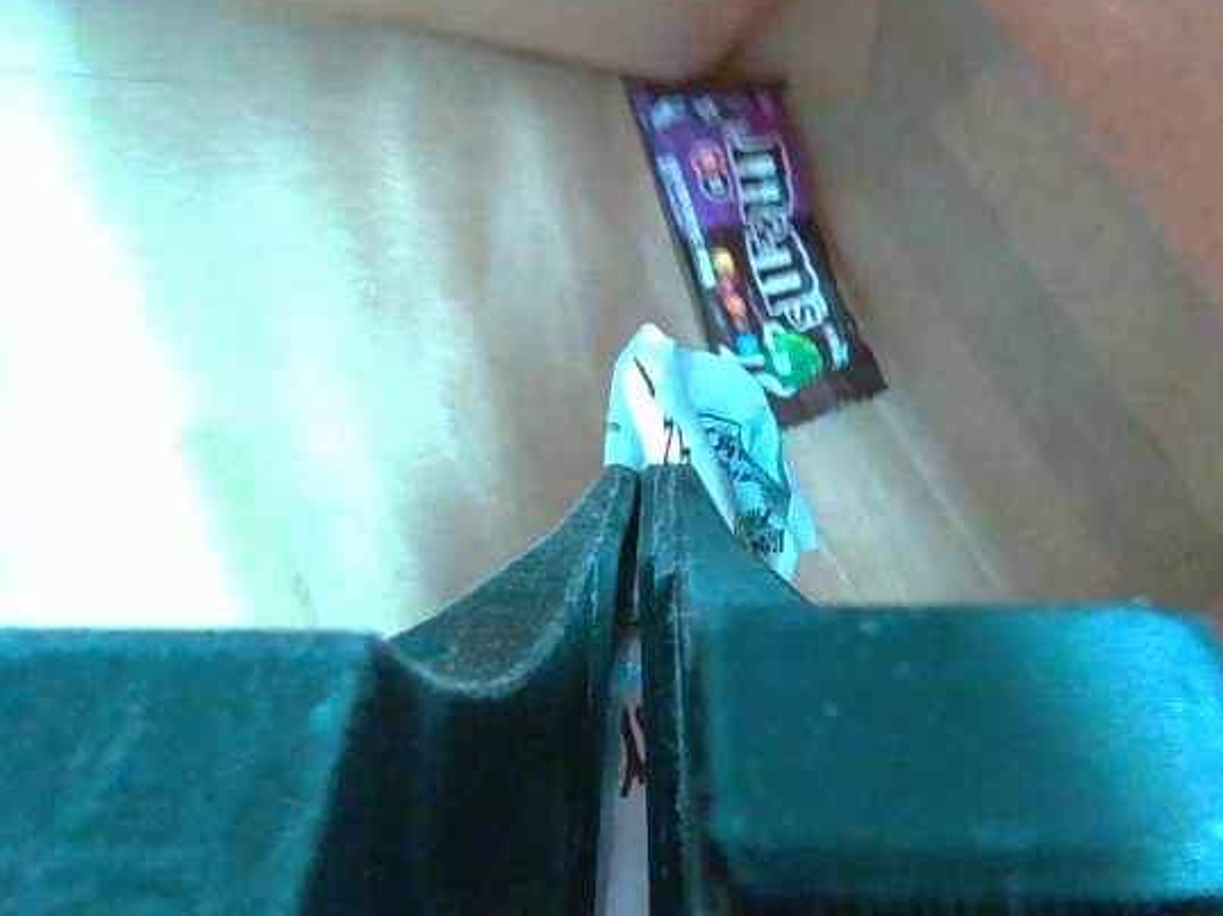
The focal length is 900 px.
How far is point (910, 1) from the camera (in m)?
0.32
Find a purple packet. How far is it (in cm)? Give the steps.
Position in the image: (724, 155)
Edges: (703, 89), (814, 416)
Size in the image = √((814 - 703)² + (416 - 89)²) = 345 px
Actual size ≈ 12.6 cm
Depth = focal length · actual size / size in the image = 900 · 12.6 / 345 = 32.9 cm
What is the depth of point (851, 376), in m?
0.33
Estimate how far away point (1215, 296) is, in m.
0.27
